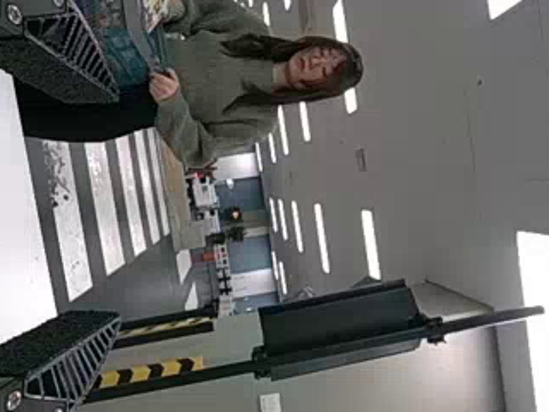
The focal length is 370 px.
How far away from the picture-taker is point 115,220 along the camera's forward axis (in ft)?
11.50

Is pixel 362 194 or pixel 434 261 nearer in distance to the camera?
pixel 434 261

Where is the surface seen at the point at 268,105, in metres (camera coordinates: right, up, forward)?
(-0.022, 0.346, 1.281)

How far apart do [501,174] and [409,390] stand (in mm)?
1467

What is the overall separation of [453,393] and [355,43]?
3.38 meters

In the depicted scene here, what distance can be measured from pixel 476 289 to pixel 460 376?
0.59m

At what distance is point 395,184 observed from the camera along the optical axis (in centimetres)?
362.8

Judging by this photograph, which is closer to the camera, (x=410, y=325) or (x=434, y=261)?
(x=410, y=325)

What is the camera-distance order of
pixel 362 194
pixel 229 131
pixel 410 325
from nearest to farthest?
pixel 229 131
pixel 410 325
pixel 362 194

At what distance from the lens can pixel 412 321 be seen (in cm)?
171.3

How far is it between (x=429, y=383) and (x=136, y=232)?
10.628 feet

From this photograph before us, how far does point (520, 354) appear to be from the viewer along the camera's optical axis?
2.33 meters

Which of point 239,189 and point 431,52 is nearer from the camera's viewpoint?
point 431,52

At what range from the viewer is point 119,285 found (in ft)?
10.98

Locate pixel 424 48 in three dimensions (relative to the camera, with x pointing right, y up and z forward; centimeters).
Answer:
(111.4, 117.2, 281.3)

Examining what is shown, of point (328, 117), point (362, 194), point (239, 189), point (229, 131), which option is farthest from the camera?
point (239, 189)

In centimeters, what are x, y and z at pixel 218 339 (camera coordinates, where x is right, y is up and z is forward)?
(-41.2, -97.7, 271.9)

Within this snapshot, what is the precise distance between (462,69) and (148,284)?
12.510ft

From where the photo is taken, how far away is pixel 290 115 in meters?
7.95

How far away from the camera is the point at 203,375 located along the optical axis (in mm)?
1531

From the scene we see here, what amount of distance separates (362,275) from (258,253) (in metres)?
6.71

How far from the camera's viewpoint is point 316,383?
234.4cm

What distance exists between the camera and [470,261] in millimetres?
2666
